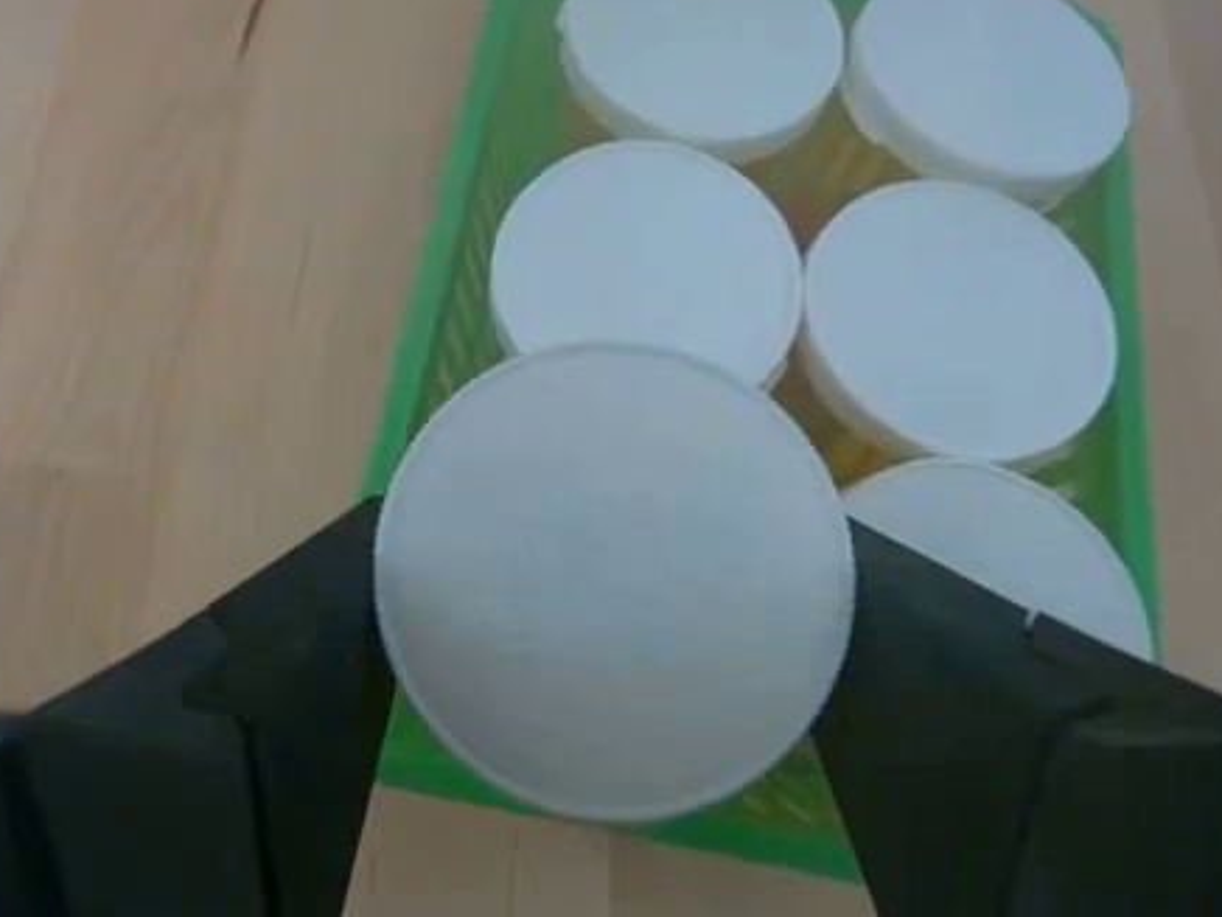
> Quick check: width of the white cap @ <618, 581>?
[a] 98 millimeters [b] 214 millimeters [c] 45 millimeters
c
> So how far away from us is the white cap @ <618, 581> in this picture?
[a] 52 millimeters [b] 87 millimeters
b
